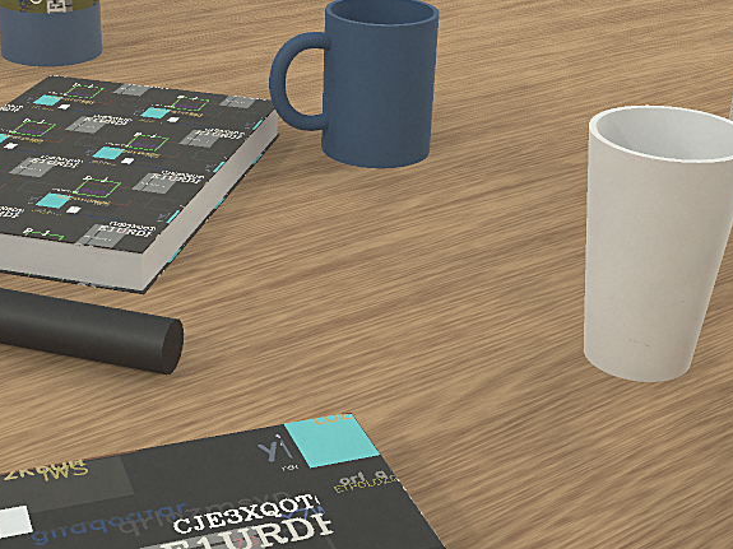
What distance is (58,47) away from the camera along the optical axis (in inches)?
37.19

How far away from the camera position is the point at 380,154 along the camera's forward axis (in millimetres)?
791

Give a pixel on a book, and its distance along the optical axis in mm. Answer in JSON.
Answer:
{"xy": [73, 184], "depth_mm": 695}

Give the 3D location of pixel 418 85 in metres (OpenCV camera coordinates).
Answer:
(0.031, -0.113, 0.782)

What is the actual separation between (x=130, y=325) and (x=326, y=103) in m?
0.283

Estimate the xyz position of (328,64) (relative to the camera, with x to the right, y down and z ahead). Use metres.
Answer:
(-0.023, -0.127, 0.787)

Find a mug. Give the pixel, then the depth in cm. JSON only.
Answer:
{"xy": [369, 80], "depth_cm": 77.1}

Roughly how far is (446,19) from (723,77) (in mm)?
241

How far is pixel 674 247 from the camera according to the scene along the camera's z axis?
1.786 ft

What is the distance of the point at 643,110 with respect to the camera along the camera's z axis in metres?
0.582

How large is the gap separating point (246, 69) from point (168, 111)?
16.9 cm

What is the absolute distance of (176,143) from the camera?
0.756m

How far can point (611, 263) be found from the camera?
560 mm

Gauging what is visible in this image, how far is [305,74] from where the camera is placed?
3.135 ft

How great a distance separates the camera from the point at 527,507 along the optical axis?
0.494 meters

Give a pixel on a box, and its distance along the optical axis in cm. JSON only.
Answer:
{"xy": [179, 547], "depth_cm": 42.7}
